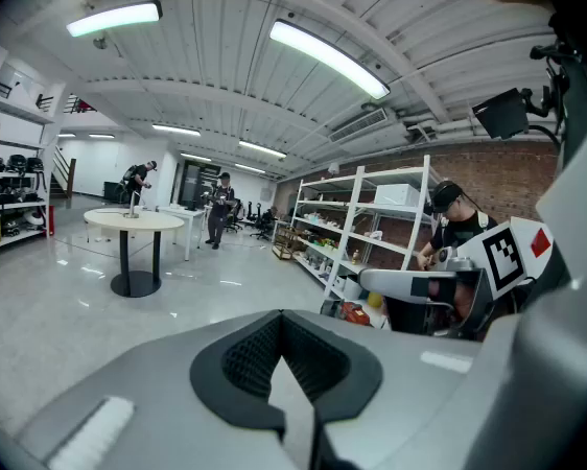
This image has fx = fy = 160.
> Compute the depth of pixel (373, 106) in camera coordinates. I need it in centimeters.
144
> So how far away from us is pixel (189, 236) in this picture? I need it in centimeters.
215
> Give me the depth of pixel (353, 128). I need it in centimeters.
224
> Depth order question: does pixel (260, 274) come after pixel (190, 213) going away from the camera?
yep
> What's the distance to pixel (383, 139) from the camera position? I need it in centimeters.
215
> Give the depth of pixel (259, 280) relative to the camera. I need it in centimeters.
238
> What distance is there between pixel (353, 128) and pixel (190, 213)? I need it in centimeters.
298
